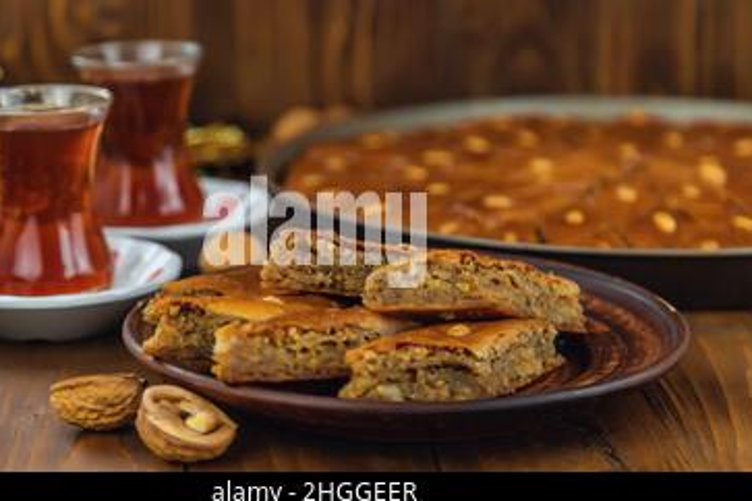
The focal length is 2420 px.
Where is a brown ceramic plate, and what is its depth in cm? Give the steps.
Location: (587, 373)
Opposite edges: (139, 361), (686, 344)
Size in pixels = sqrt((686 - 139)**2 + (361 - 344)**2) = 547 px
Real size ~ 21.1 cm
Distance from the camera = focal length * real size / size in pixels = 2420 * 21.1 / 547 = 93.3 cm
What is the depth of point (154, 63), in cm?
116.5
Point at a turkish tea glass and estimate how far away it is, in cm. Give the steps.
Location: (42, 189)
Opposite edges: (42, 85), (44, 295)
Size in pixels = sqrt((44 - 42)**2 + (295 - 85)**2) = 210 px
Real size ~ 9.2 cm
Distance from the camera = focal length * real size / size in pixels = 2420 * 9.2 / 210 = 106.0 cm
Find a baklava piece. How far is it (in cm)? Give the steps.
Location: (473, 290)
Opposite edges: (367, 280), (579, 299)
Size in pixels = sqrt((579 - 367)**2 + (299 - 280)**2) = 213 px
Real size ~ 8.2 cm
Distance from the camera = focal length * real size / size in pixels = 2420 * 8.2 / 213 = 93.2 cm
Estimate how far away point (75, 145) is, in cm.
106.6
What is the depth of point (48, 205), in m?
1.070
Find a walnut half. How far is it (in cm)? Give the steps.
Location: (183, 425)
Opposite edges: (139, 410), (230, 441)
Size in pixels = sqrt((230 - 139)**2 + (441 - 410)**2) = 96 px
Real size ~ 3.6 cm
Distance from the camera = focal length * real size / size in pixels = 2420 * 3.6 / 96 = 90.8 cm
